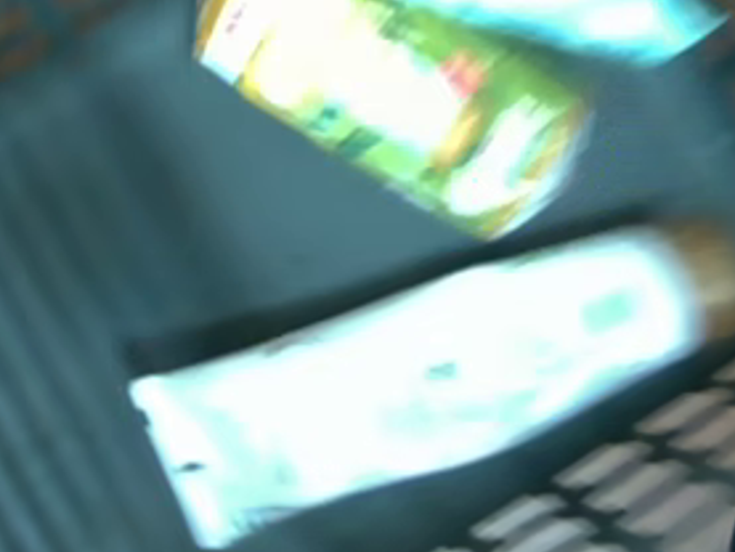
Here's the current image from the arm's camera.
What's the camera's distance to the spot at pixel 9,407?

About 31.1 centimeters.

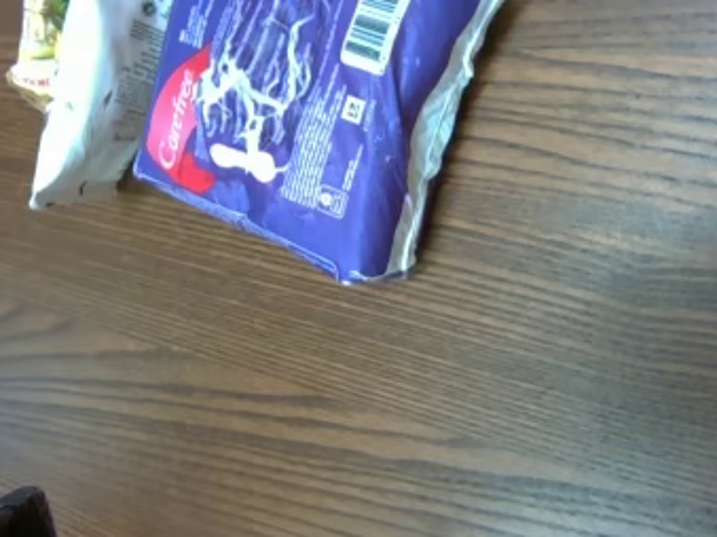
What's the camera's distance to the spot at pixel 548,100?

About 26.7 centimeters.

